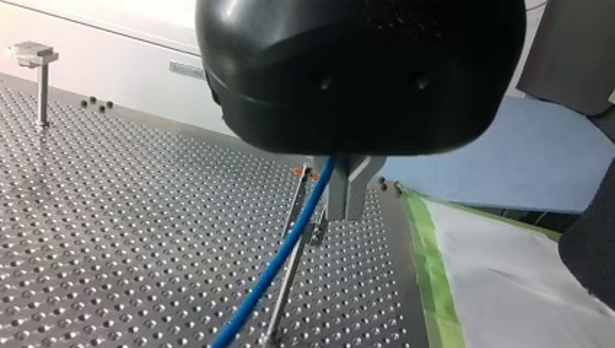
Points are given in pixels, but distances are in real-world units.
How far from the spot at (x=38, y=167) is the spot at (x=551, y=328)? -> Roughly 655 millimeters.
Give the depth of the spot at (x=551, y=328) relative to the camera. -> Approximately 538 millimeters.
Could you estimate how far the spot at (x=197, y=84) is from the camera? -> The camera is 1249 millimeters from the spot at (x=197, y=84).
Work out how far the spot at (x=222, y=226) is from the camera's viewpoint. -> I'd estimate 532 millimeters.
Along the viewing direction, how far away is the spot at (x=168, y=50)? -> Maybe 1210 millimeters.
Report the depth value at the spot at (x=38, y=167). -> 539 millimeters, roughly.
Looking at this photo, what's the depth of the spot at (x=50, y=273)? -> The camera is 388 millimeters from the spot at (x=50, y=273).
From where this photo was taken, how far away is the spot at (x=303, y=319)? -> Close to 427 millimeters.
